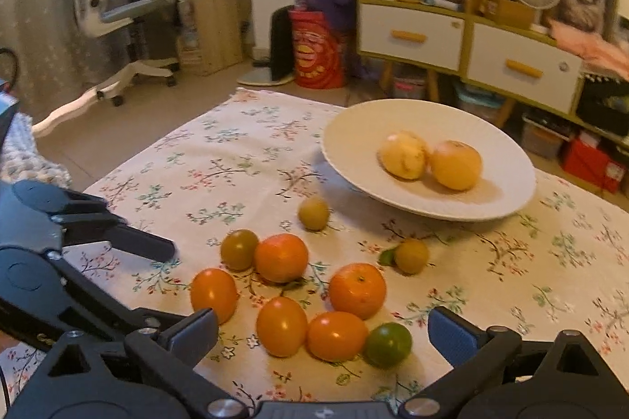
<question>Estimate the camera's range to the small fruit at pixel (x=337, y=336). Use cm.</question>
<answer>19 cm.</answer>
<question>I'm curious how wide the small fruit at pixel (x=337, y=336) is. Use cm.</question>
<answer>4 cm.</answer>
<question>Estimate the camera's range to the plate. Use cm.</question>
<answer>33 cm.</answer>
